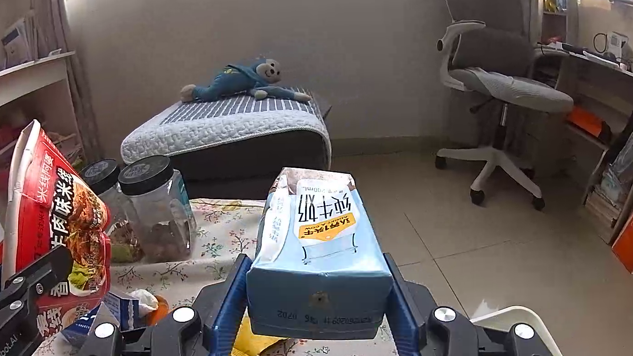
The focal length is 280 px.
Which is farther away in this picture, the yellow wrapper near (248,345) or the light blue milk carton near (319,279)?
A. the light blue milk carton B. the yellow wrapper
B.
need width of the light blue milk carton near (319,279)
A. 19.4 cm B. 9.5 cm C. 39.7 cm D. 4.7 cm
D.
